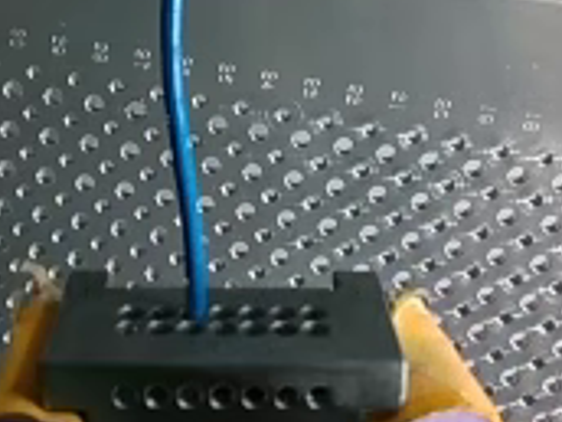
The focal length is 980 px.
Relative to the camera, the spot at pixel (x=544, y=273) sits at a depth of 475mm.
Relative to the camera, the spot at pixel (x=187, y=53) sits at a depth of 451mm.
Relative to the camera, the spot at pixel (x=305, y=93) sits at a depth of 454mm.
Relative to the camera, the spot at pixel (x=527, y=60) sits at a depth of 445mm.
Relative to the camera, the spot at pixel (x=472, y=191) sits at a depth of 465mm.
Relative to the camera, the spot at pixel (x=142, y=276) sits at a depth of 486mm.
